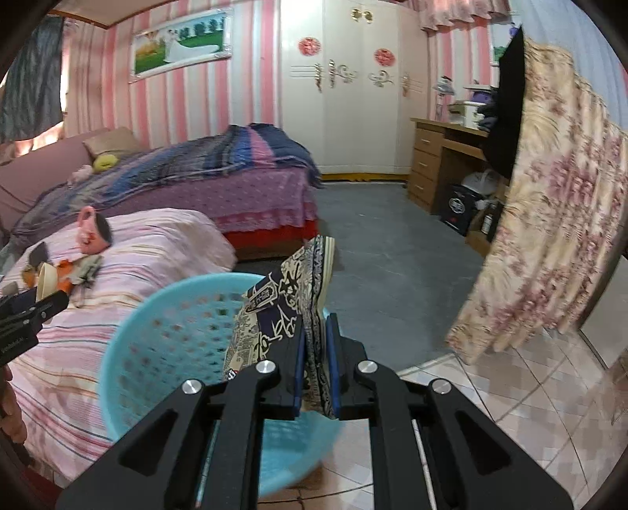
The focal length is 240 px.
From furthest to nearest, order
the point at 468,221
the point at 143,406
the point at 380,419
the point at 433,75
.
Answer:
the point at 433,75 > the point at 468,221 > the point at 143,406 > the point at 380,419

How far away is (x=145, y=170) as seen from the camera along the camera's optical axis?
91.8 cm

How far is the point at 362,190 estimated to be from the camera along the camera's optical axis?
221.3cm

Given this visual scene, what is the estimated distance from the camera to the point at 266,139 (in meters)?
1.346

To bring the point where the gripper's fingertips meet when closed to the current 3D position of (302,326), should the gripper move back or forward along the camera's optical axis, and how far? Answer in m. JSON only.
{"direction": "back", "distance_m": 0.022}

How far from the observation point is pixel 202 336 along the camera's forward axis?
0.303m

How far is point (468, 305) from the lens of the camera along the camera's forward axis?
0.577 metres

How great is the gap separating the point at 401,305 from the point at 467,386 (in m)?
0.440

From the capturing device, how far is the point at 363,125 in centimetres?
213.3

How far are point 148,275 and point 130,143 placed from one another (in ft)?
9.523

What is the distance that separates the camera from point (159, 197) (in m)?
0.842

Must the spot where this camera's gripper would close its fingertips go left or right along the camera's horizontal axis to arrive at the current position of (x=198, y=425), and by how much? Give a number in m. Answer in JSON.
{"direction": "left", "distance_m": 0.034}

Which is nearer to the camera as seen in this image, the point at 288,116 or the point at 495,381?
the point at 495,381

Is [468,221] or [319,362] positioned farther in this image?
[468,221]

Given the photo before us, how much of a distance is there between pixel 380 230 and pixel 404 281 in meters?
0.515

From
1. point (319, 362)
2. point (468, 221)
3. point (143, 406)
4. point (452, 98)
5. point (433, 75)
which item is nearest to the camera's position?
point (319, 362)

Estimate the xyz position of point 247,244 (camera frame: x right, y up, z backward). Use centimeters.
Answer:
(-29.8, 5.8, -103.9)

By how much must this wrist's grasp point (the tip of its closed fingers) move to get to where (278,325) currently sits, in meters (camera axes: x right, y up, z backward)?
(-0.024, -0.006, -0.017)

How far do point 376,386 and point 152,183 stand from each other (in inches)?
43.04

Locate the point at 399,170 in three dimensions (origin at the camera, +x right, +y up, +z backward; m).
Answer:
(0.940, 0.960, -2.450)

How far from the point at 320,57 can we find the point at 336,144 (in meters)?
0.920

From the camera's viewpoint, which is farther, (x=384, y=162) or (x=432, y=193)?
(x=384, y=162)

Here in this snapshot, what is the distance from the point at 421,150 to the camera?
1699 mm

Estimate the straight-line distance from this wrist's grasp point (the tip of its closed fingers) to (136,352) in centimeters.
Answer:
23.0

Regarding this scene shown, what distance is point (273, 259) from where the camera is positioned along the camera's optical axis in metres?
1.186

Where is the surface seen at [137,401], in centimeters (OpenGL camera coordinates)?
(-19.6, -15.9, -17.7)

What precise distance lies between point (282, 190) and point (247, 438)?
945 millimetres
